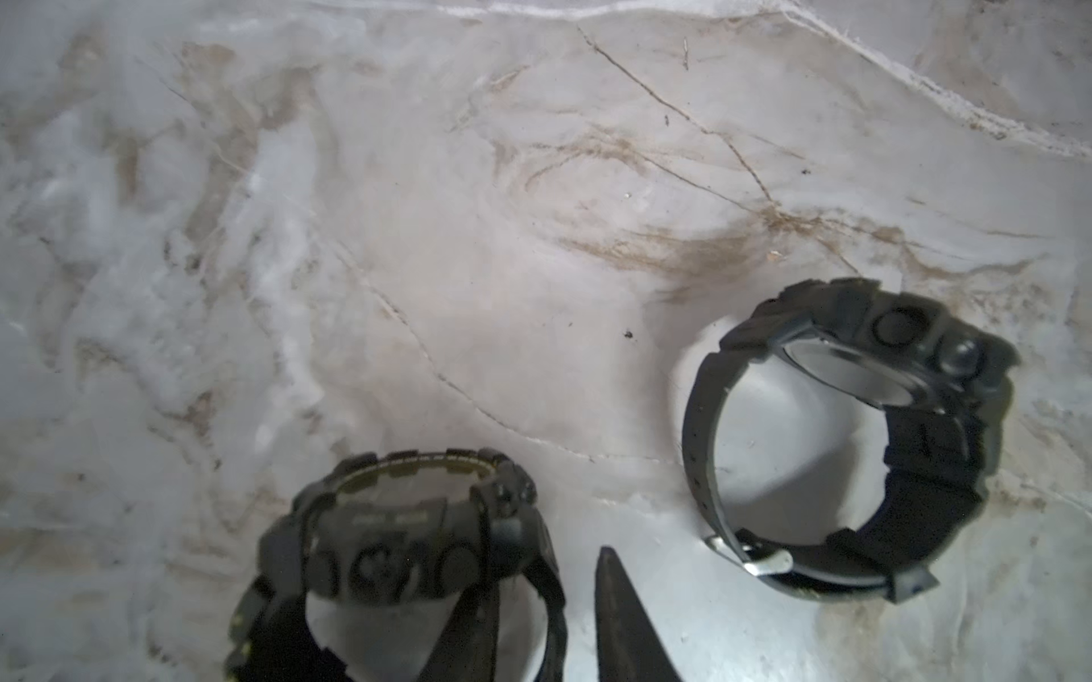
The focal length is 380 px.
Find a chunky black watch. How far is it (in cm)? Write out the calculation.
Position in the image: (885, 346)
Edge pixels: (791, 593), (888, 292)
Size in the image = sqrt((888 - 791)^2 + (593 - 292)^2) = 316 px
Physical size: about 7.5 cm
Distance = focal length * physical size / size in the image = 380 * 7.5 / 316 = 9.0 cm
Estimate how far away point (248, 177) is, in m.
0.133
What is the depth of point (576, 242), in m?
0.138
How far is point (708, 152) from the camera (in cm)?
15.0
